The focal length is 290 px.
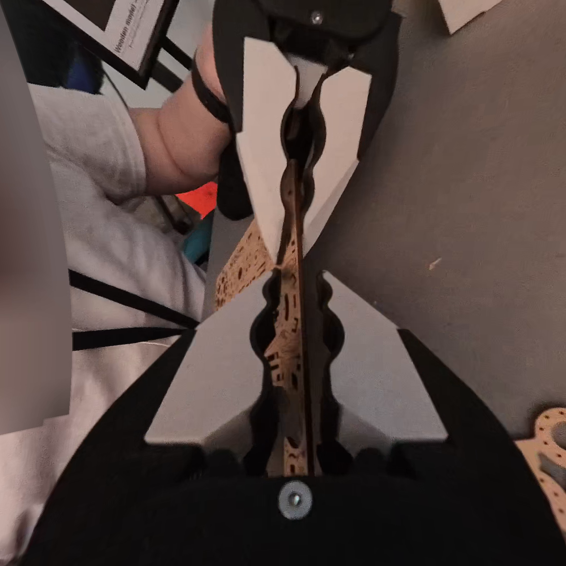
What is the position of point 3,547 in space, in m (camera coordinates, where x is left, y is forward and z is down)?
(0.179, 0.188, 0.172)

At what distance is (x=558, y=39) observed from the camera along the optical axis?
146 mm

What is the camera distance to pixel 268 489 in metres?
0.050

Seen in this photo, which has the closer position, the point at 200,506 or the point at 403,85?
the point at 200,506

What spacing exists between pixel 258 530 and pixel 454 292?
0.141 metres

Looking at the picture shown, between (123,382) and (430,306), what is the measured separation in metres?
0.257

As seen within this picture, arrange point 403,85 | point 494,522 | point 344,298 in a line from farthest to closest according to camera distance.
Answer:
point 403,85, point 344,298, point 494,522

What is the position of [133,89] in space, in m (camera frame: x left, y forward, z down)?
(0.836, 1.772, -1.072)

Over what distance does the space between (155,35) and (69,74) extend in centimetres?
106.9

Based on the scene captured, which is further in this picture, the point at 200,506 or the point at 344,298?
the point at 344,298

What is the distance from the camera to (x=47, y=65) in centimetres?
138.5

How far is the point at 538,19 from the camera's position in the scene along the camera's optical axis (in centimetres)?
15.6

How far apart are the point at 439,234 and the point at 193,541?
0.168m

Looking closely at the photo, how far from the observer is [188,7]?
2.122 metres

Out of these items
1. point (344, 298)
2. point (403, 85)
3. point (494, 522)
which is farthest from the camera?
point (403, 85)

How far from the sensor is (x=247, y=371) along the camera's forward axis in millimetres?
79

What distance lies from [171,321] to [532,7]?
13.90 inches

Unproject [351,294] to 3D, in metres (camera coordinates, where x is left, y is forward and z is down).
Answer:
(-0.027, 0.112, 0.006)

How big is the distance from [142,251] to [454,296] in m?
0.309

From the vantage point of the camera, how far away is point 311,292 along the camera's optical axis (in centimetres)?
21.6

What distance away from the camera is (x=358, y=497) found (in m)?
0.048

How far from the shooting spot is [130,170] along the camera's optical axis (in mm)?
374
